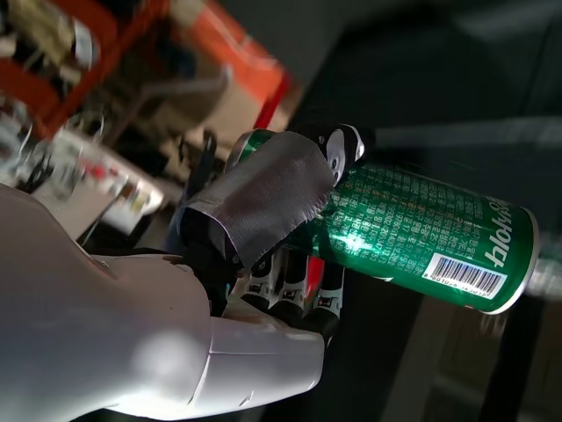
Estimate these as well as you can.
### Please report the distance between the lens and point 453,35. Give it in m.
0.250

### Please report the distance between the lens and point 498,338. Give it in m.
1.672

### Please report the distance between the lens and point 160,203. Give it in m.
1.492

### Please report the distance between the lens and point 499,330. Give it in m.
1.682

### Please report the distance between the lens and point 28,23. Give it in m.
1.030

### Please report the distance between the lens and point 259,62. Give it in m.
1.427

